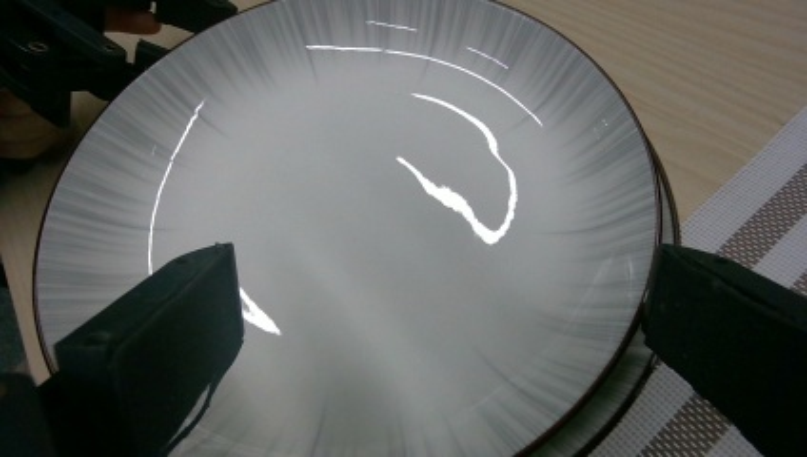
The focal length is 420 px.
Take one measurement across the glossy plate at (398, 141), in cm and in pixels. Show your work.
Actual size ≈ 19.2 cm
Edge pixels: (44, 227), (659, 227)
Size in the image = 659 − 44 = 615 px
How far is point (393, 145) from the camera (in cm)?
18.1
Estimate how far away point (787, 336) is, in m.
0.06
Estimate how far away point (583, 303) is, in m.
0.14
